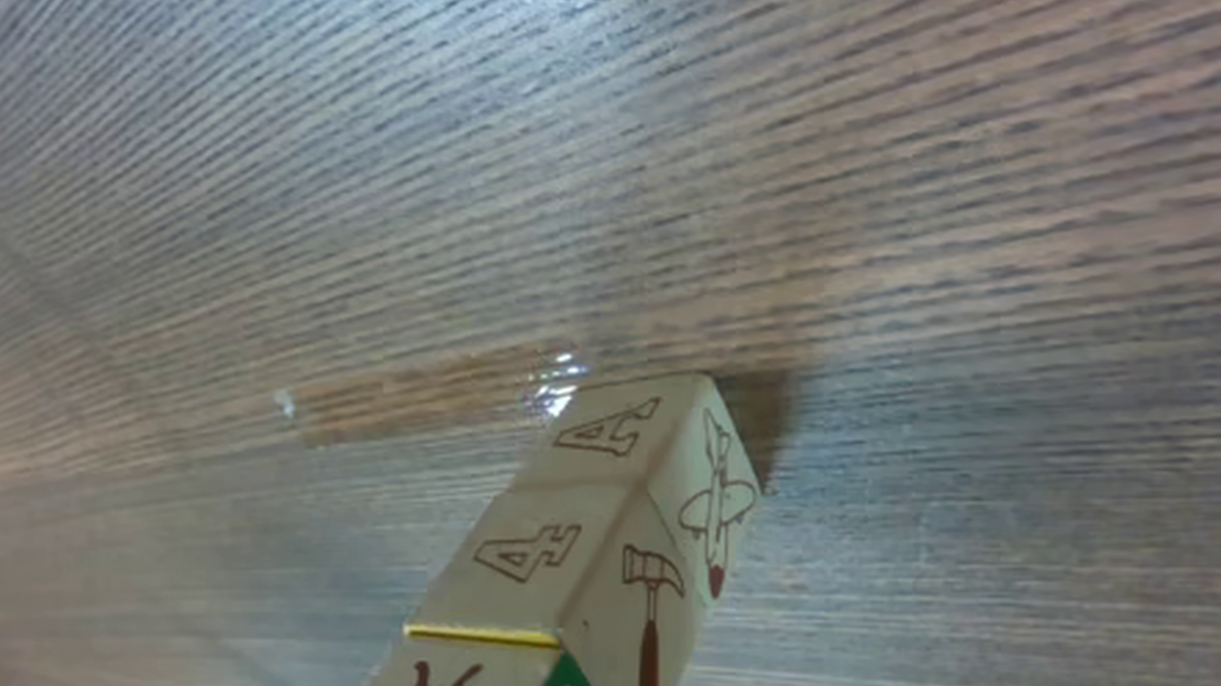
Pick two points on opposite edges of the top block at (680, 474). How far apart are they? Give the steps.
Real span: about 3.8 cm
Edge pixels: (568, 408), (752, 516)
Span in the image = sqrt((752 - 568)^2 + (516 - 408)^2) = 213 px
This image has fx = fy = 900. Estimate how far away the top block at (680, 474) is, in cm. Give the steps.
Depth = focal length * real span / span in the image = 900 * 3.8 / 213 = 16.1 cm
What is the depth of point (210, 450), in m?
0.251
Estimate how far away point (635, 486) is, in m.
0.135
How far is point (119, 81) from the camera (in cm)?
17.3
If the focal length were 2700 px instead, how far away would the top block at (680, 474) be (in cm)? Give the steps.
Depth = focal length * real span / span in the image = 2700 * 3.8 / 213 = 48.2 cm
